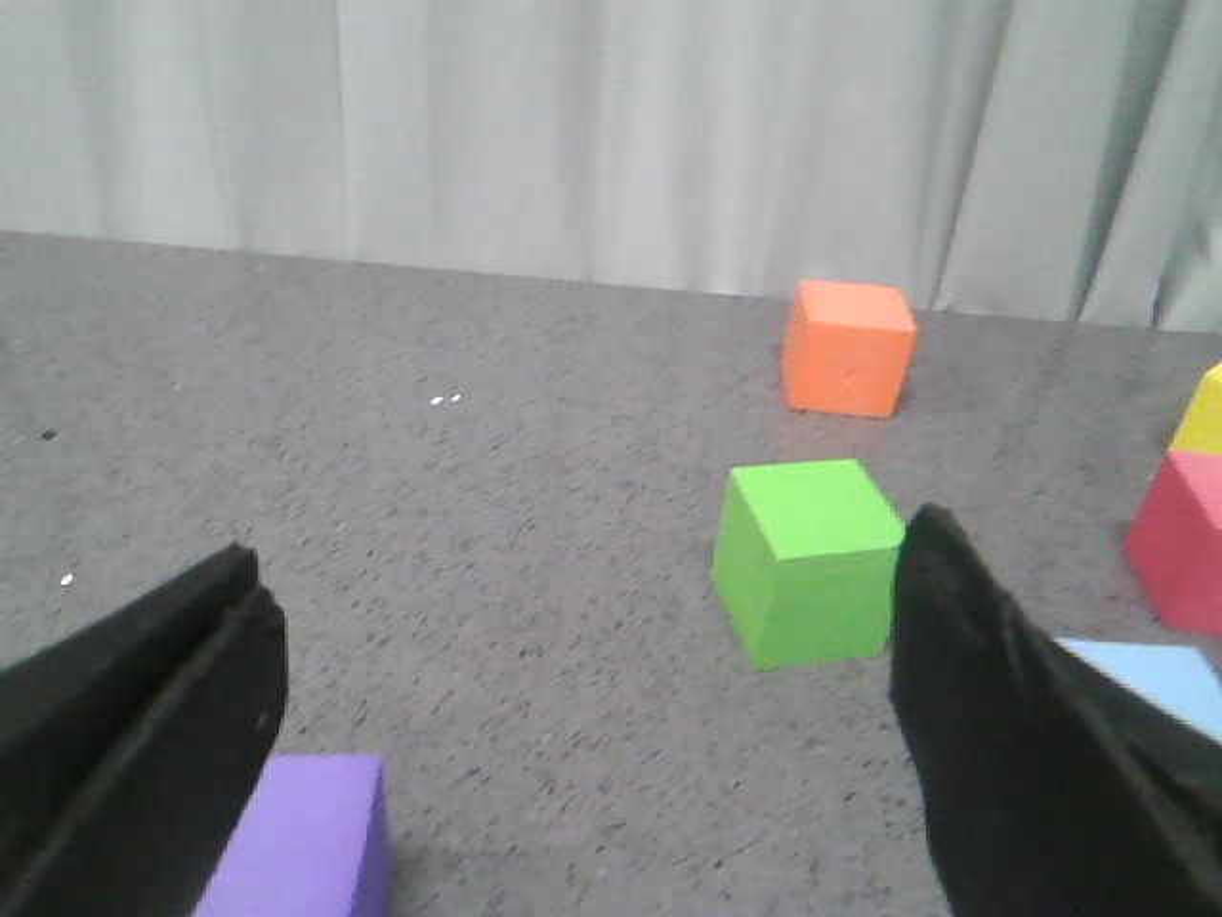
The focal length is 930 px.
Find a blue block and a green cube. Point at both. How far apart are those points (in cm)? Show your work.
Blue block: pixel (1156, 677), depth ≈ 32.7 cm
Green cube: pixel (806, 558), depth ≈ 36.7 cm
Difference in the image plane ≈ 11.8 cm
Depth difference = 36.7 - 32.7 = 4.0 cm
Distance = √(difference in the image plane² + depth difference²) = √(11.8² + 4.0²) = 12.5 cm
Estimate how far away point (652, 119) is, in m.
0.652
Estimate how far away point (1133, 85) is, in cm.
61.8
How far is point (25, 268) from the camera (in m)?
0.661
